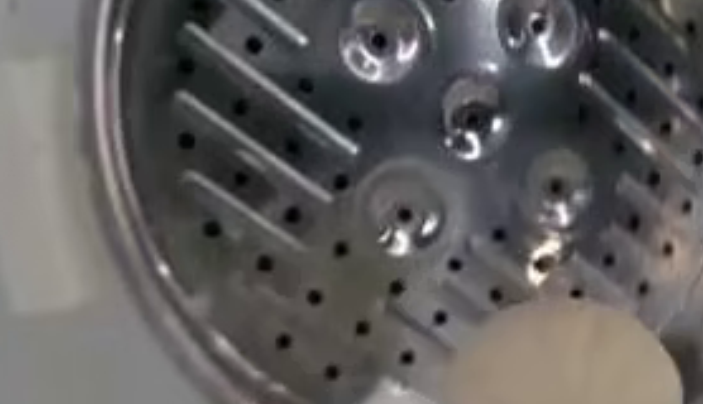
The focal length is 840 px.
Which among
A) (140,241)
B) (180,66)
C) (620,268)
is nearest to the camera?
(140,241)

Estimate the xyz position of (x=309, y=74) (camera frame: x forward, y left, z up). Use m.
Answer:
(0.351, 0.015, 0.051)

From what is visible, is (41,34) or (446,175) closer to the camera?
(446,175)

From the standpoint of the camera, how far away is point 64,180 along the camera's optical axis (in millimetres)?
292

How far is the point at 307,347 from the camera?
1.195 feet

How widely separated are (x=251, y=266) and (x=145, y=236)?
0.083 m

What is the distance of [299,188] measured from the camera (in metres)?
0.355

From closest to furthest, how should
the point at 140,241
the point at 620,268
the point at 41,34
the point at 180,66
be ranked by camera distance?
the point at 140,241
the point at 180,66
the point at 620,268
the point at 41,34

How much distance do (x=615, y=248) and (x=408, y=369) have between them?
115 mm

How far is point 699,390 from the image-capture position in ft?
1.092

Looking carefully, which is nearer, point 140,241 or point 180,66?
point 140,241

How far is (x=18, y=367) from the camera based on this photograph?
1.605 feet

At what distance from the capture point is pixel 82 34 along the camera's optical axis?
27.3 centimetres

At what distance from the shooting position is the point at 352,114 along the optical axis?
14.02 inches

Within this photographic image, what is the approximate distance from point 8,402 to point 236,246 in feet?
0.706

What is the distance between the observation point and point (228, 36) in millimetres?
344

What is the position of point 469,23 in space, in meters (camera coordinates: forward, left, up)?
(0.363, -0.052, 0.077)

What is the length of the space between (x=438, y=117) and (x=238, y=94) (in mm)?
82

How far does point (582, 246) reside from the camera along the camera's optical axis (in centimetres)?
38.4

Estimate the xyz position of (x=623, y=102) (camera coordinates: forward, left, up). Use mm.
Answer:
(383, -128, 48)

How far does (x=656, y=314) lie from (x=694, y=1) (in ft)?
0.501

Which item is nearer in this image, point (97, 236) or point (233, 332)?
point (97, 236)

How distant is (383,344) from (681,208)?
0.162 metres
